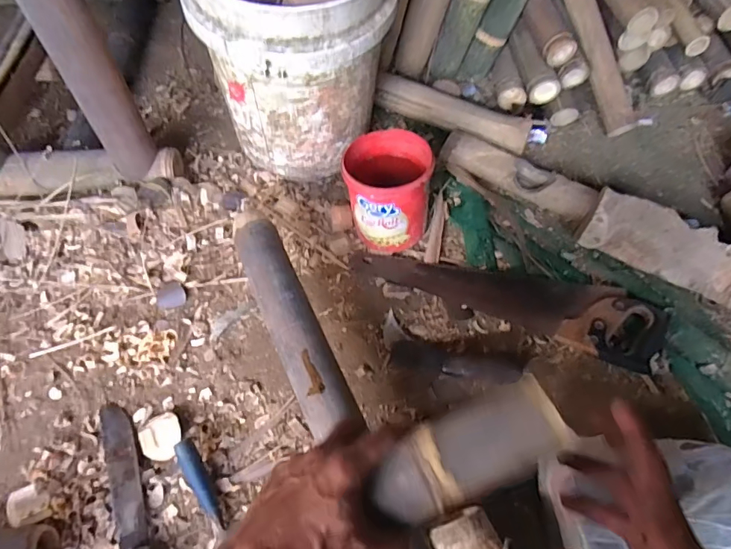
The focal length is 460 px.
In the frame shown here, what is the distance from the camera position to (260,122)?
2.471ft

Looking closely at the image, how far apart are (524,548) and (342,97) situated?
2.229 feet

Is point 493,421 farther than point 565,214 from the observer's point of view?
No

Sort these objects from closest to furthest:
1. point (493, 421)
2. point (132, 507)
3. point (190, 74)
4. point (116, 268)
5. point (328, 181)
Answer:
point (493, 421)
point (132, 507)
point (116, 268)
point (328, 181)
point (190, 74)

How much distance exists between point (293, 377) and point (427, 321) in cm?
25.5

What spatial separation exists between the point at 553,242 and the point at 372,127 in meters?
0.425

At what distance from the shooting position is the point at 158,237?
2.575ft

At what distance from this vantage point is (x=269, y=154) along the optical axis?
825 mm

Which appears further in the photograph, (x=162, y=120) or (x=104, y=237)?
(x=162, y=120)

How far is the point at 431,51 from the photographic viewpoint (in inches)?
38.84

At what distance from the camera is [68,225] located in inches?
30.68

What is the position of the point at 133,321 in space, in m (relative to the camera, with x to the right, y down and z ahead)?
(-0.378, 0.076, 0.753)

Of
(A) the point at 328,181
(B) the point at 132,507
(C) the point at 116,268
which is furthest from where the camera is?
(A) the point at 328,181

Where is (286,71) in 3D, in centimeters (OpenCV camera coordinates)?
(-10.8, -27.8, 63.3)

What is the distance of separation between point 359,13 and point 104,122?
41.7 centimetres

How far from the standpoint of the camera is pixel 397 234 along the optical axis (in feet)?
2.539

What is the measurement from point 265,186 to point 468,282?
16.17 inches

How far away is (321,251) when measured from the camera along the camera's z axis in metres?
0.820

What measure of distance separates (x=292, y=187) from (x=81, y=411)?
499 millimetres

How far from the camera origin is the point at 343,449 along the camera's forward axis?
1.087ft

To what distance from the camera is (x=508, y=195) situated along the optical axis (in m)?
0.880

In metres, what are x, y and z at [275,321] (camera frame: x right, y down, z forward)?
(-0.120, 0.062, 0.618)
